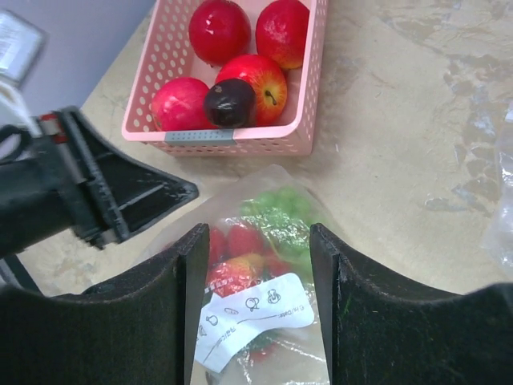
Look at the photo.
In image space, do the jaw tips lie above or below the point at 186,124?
below
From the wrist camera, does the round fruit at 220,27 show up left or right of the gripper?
left
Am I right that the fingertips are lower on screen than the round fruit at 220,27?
yes
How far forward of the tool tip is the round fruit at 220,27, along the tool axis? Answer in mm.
292
